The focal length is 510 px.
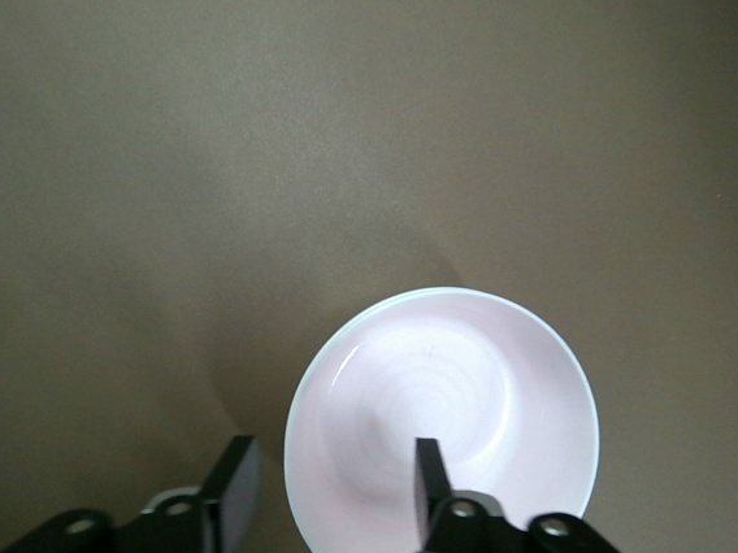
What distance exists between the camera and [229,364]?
0.22 metres

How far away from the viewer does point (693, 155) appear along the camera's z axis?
0.24 meters

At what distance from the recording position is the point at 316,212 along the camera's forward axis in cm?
22.1

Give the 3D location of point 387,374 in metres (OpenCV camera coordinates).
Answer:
(0.008, 0.042, 0.217)

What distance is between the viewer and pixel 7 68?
0.20m

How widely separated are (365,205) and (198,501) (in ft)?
0.47

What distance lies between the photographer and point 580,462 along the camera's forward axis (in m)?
0.20

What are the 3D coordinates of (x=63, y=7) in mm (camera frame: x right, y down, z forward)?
(-124, -110, 202)

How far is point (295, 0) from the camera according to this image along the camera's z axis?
215 mm

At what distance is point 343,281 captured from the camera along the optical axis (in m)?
0.23

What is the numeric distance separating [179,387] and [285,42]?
0.16 m

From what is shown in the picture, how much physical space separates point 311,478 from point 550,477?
3.78 inches

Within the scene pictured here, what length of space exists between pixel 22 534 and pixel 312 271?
164 millimetres

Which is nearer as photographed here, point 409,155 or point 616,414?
point 409,155

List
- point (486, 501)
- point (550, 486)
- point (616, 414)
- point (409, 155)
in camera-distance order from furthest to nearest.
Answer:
1. point (616, 414)
2. point (409, 155)
3. point (550, 486)
4. point (486, 501)

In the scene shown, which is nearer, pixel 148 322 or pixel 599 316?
pixel 148 322

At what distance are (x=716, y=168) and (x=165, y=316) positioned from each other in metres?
0.27

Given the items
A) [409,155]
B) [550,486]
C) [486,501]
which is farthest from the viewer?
[409,155]

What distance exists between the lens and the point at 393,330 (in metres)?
0.22

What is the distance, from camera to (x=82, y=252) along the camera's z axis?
0.21 metres

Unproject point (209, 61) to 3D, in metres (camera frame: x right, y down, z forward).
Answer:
(-0.067, -0.091, 0.211)

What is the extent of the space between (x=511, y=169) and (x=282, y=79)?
11.0cm

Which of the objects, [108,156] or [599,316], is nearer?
[108,156]
